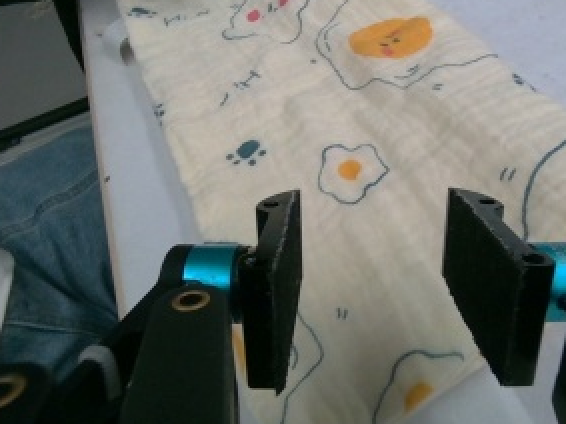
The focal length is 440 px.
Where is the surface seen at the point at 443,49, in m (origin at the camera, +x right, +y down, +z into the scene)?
(0.066, -0.067, 0.172)

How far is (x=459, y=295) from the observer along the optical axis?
9.1 centimetres

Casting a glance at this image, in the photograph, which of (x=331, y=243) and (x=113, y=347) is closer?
(x=113, y=347)

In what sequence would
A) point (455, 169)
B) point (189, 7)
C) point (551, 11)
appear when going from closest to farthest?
point (455, 169) → point (551, 11) → point (189, 7)

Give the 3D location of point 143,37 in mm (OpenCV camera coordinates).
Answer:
(-80, -102, 261)

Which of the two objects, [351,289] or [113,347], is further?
[351,289]

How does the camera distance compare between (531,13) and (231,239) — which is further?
(531,13)

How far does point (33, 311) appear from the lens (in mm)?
296

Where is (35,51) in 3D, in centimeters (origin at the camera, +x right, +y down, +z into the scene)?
(-98.1, -64.2, 183.3)

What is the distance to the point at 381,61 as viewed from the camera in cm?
18.4

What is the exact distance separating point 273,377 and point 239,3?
25.1cm

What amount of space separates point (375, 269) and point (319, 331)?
0.027m

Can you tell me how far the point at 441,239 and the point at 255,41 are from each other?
15.7cm

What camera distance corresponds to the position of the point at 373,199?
0.158 metres

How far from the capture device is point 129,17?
274 millimetres

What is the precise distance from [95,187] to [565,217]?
0.332m

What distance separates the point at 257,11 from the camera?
25.4cm

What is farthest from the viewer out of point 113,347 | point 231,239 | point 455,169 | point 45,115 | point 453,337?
point 45,115

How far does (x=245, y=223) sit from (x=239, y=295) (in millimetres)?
98

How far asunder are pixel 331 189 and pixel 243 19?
0.472ft

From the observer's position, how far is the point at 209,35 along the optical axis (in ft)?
0.844

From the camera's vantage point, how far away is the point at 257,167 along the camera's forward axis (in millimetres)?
186

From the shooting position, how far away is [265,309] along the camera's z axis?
2.74 inches
